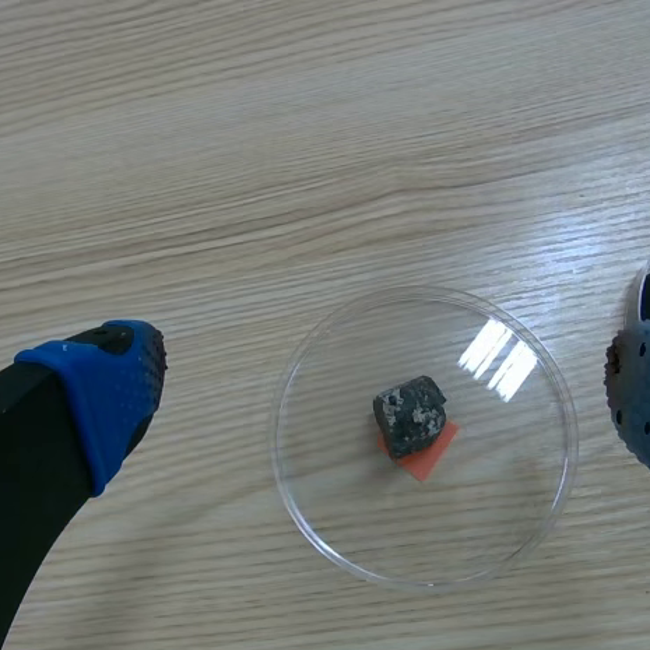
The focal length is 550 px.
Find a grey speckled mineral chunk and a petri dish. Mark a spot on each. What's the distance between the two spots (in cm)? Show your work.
Grey speckled mineral chunk: at (408, 411), depth ≈ 16.2 cm
Petri dish: at (442, 531), depth ≈ 16.6 cm
Offset across the image ≈ 3.9 cm
Depth offset = 16.6 - 16.2 = 0.4 cm
Total distance = √(offset across the image² + depth offset²) = √(3.9² + 0.4²) = 3.9 cm
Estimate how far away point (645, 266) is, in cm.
18.2
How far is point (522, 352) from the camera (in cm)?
17.9
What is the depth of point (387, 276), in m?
0.193
